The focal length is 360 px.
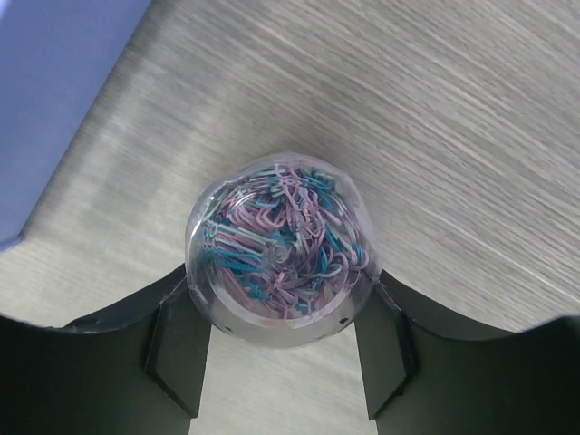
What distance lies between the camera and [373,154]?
0.159 meters

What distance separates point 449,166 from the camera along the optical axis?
163 millimetres

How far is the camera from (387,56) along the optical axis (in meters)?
0.151

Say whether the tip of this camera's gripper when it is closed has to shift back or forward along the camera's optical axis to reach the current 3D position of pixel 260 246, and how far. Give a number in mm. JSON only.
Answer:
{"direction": "back", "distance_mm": 41}

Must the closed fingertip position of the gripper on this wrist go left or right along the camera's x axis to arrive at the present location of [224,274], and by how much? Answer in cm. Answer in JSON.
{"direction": "left", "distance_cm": 1.8}

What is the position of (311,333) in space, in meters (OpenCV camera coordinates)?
(0.006, 0.036, 0.110)

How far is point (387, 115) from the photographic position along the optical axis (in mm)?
156

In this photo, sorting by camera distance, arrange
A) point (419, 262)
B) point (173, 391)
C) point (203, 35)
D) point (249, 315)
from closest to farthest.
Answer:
1. point (173, 391)
2. point (249, 315)
3. point (203, 35)
4. point (419, 262)

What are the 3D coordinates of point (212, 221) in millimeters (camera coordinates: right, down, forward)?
(-24, 1, 109)

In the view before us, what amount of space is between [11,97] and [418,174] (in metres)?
0.151

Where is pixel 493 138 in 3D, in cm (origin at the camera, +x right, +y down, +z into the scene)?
(9.3, -3.6, 16.2)

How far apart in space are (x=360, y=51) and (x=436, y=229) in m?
0.088

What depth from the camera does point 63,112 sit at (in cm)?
12.8

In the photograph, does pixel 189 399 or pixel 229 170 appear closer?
pixel 189 399

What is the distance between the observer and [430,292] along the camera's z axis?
0.175 meters

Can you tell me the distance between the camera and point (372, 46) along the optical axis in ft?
0.492

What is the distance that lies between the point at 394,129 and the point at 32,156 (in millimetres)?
144

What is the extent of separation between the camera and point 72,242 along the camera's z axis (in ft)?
0.516

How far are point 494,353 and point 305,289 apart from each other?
0.067 meters

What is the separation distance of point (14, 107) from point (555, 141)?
213 mm

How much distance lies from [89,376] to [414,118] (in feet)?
0.495

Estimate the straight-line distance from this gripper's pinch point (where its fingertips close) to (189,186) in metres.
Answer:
0.053

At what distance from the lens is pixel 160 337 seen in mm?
80

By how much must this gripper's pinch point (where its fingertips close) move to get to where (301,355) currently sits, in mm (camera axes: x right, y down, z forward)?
(8, 51, 27)

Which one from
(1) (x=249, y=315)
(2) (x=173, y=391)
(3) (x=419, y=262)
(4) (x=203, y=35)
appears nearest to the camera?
(2) (x=173, y=391)

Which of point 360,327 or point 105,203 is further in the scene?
point 105,203

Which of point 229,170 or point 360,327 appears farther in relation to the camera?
point 229,170
